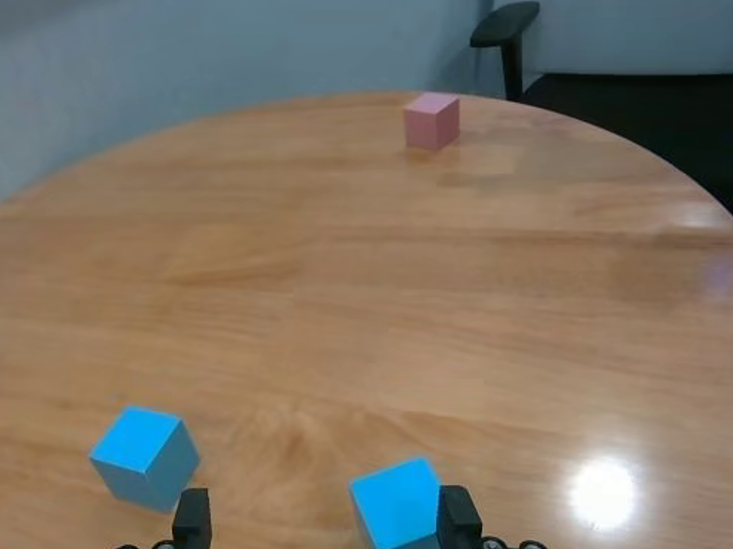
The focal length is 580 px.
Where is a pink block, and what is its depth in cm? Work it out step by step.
Position in the image: (431, 116)
Edge pixels: (431, 92), (431, 149)
Span in the image = 149 - 92 = 57 px
Physical span: about 4.4 cm
Distance = focal length * physical span / span in the image = 580 * 4.4 / 57 = 44.8 cm
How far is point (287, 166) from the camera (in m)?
0.477
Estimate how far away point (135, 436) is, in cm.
24.7
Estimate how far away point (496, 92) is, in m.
1.342
